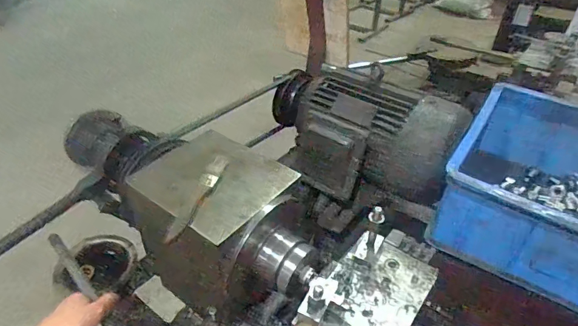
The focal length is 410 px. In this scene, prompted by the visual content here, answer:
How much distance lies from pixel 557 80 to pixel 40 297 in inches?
52.65

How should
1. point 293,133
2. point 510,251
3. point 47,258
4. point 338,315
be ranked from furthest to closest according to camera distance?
point 293,133
point 47,258
point 510,251
point 338,315

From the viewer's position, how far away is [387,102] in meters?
0.729

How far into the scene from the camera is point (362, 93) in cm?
74.9

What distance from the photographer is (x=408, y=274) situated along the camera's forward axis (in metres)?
0.540

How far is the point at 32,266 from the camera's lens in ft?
2.153

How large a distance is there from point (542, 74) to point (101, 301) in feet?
4.073

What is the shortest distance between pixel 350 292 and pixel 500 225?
0.258 meters

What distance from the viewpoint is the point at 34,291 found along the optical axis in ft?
2.210

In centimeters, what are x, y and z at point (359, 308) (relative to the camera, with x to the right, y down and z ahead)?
(8.7, 17.9, 50.0)

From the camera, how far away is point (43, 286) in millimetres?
685

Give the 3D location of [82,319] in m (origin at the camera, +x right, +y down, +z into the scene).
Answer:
(-0.254, 0.192, 0.497)

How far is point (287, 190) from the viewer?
1.715 ft

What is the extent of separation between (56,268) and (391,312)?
1.855 feet

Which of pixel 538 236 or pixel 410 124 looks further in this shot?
pixel 410 124

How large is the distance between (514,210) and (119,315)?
0.663m

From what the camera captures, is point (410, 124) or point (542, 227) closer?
point (542, 227)

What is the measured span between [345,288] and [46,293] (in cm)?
52.1

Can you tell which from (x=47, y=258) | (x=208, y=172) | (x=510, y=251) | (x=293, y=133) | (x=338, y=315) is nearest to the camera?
(x=338, y=315)

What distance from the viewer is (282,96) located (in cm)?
87.0

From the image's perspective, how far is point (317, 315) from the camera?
0.448m

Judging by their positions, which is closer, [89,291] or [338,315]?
[338,315]

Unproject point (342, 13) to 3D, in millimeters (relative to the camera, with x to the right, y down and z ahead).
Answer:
(123, -344, 934)
